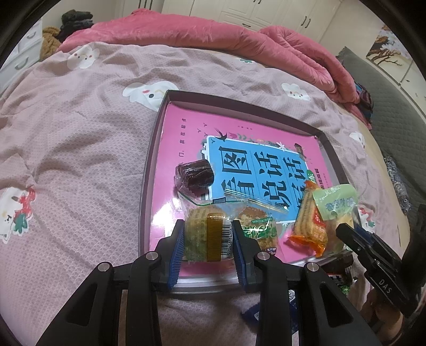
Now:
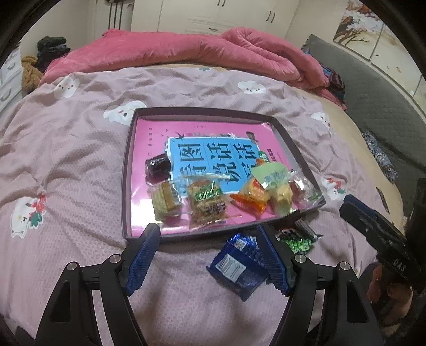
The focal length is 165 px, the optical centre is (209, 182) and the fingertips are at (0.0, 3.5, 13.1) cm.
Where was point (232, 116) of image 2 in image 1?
[281, 122]
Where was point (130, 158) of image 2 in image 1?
[154, 156]
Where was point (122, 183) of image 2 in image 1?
[142, 193]
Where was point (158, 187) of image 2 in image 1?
[197, 210]
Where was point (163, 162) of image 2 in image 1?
[204, 173]
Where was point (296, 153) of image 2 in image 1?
[342, 177]
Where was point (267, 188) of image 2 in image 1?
[325, 218]
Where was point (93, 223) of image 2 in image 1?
[93, 249]
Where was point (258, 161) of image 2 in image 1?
[307, 183]
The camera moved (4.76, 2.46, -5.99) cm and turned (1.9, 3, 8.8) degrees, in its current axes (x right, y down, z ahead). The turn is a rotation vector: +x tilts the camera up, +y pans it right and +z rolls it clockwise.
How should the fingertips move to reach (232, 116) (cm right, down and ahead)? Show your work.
In image 1: (281, 122)
Lens distortion: too large to triangulate
Depth ≈ 32.2 cm
Right of the camera ≈ 4.8 cm
Down from the camera ≈ -13.7 cm
From the fingertips = (right, down, depth) - fingertips = (4.8, -13.7, 32.2) - (0.0, 3.5, 13.1) = (4.8, -17.2, 19.1) cm
Between the fingers? no
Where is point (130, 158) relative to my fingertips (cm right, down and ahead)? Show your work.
In image 1: (154, 156)
Lens distortion: too large to triangulate
Depth ≈ 21.7 cm
Right of the camera ≈ -11.4 cm
Down from the camera ≈ -3.5 cm
From the fingertips = (right, down, depth) - fingertips = (-11.4, -3.5, 21.7) - (0.0, 3.5, 13.1) = (-11.4, -7.0, 8.6) cm
Between the fingers? no
